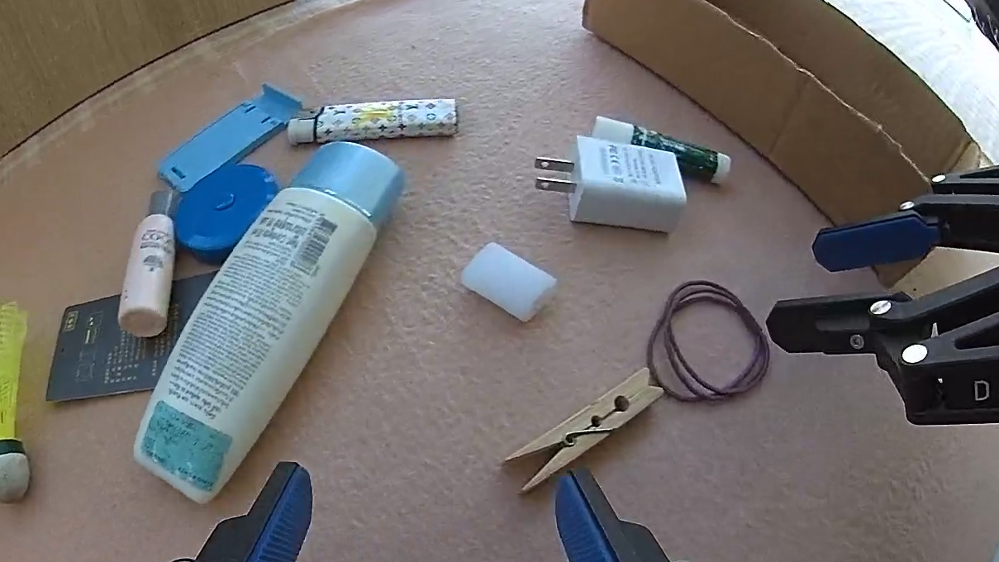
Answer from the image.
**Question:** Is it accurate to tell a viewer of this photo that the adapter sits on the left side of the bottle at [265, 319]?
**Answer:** no

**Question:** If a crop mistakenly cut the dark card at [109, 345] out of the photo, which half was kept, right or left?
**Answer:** right

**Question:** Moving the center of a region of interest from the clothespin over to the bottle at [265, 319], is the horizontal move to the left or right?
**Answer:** left

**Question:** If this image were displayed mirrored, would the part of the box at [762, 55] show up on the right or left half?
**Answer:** left

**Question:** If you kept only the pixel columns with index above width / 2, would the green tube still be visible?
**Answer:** yes

